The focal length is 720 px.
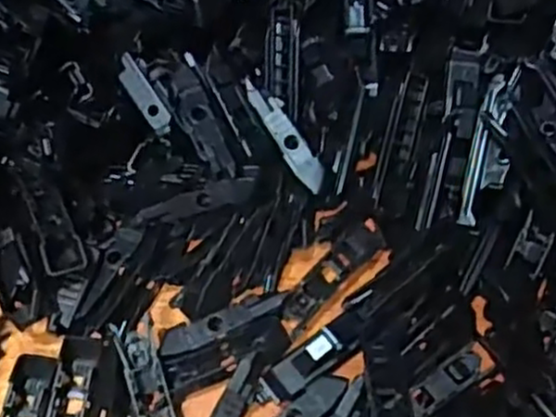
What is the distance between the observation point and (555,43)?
368mm

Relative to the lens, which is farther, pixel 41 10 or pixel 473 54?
pixel 473 54

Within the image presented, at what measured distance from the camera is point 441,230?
0.351 meters

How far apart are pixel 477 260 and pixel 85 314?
0.192 m

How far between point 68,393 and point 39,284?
0.052m

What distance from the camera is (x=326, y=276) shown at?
36.7cm

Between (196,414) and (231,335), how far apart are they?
0.039 m

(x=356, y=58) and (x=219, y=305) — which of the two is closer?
(x=219, y=305)

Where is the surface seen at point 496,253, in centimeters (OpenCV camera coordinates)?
(10.8, 2.2, 35.9)

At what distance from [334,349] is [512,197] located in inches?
4.45

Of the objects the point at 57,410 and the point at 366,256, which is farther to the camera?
the point at 366,256

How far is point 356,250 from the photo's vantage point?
0.374 metres

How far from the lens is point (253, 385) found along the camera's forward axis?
0.329 m

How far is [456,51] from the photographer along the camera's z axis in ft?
1.242

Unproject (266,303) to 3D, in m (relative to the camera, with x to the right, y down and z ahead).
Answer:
(-0.006, 0.046, 0.347)

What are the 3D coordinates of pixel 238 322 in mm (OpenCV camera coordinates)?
(-19, 54, 341)

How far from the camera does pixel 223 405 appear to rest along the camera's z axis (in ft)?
1.054

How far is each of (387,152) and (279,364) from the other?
0.395 ft

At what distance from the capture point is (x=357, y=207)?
0.384m

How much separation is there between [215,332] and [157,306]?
1.45 inches

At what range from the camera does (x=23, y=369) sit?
33.4 centimetres
